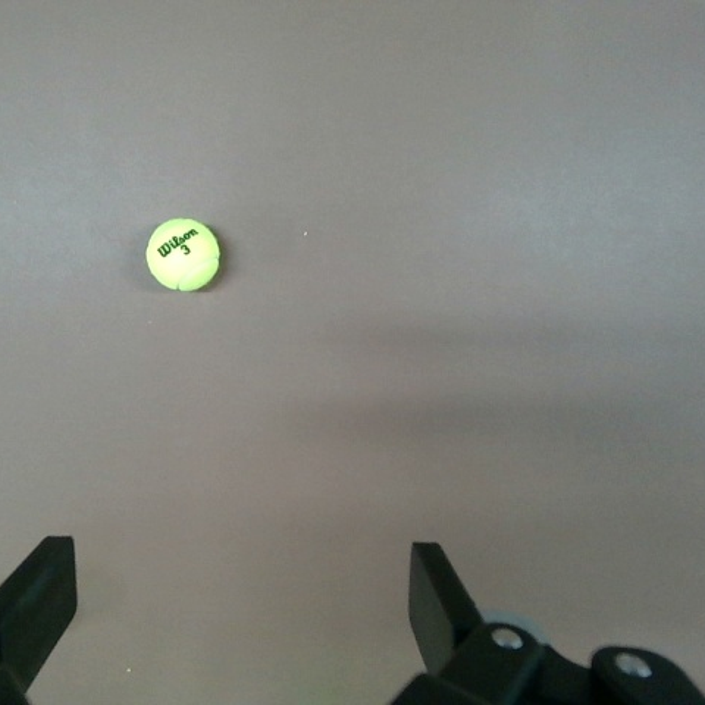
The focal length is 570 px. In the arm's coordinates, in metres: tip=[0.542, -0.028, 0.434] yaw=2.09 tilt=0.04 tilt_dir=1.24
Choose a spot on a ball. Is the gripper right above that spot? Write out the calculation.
Ball: at (181, 248)
Going straight down, the gripper lands at: (258, 368)
Gap right in the picture ~ -0.067 m
Gap up in the picture ~ 0.121 m
Picture right, in the arm's axes = (cos(yaw), sin(yaw)) = (cos(2.09), sin(2.09)) = (-0.496, 0.868)
Picture up, in the arm's axes = (-sin(yaw), cos(yaw)) = (-0.868, -0.496)
Move = gap right * picture right + gap up * picture up = -0.067 * (-0.496, 0.868) + 0.121 * (-0.868, -0.496) = (-0.072, -0.118) m
Goal = tip + move = (0.542, -0.028) + (-0.072, -0.118) = (0.470, -0.146) m
Length of the move = sqrt((-0.072)**2 + (-0.118)**2) = 0.138 m
Lined up (within 0.02 m)? 0.138 >= 0.02, so no
